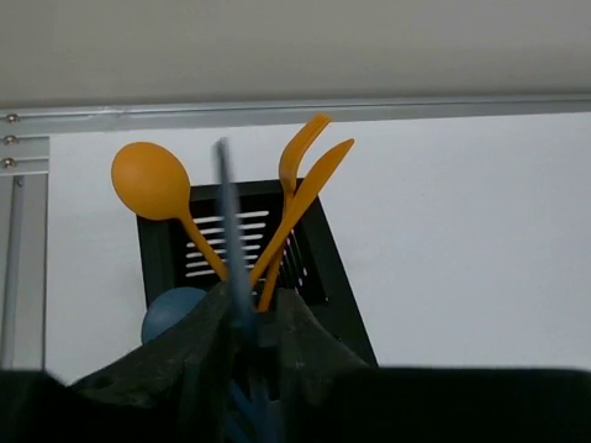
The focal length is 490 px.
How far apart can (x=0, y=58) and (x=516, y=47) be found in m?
0.557

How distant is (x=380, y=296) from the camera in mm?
411

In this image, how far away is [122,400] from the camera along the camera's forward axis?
0.198 ft

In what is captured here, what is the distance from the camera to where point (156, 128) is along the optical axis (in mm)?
486

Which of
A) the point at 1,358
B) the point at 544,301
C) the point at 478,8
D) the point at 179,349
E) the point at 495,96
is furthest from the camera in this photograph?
the point at 495,96

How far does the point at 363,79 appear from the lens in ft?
1.884

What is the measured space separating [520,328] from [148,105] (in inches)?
16.61

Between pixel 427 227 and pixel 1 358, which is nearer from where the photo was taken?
pixel 1 358

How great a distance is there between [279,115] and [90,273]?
26.5 centimetres

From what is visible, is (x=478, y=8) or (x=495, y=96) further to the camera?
(x=495, y=96)

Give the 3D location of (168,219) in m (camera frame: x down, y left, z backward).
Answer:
(-0.001, 0.069, -0.260)

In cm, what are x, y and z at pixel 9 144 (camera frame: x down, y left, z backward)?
(-7.3, 27.2, -44.9)

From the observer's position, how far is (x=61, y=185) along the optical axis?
41.6 cm

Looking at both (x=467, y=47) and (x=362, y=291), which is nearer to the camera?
(x=362, y=291)

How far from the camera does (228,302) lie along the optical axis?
0.426 feet

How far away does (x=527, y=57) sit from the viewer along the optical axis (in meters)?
0.606

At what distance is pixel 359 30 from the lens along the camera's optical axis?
1.698 feet

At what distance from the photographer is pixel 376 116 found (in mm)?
563

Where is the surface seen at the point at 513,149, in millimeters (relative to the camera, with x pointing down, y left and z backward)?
(-81, -248, -564)

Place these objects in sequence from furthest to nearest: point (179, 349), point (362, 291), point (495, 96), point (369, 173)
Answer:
point (495, 96)
point (369, 173)
point (362, 291)
point (179, 349)

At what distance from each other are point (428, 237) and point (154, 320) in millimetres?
319

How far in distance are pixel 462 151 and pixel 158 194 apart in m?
0.394

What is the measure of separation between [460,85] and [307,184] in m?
0.426
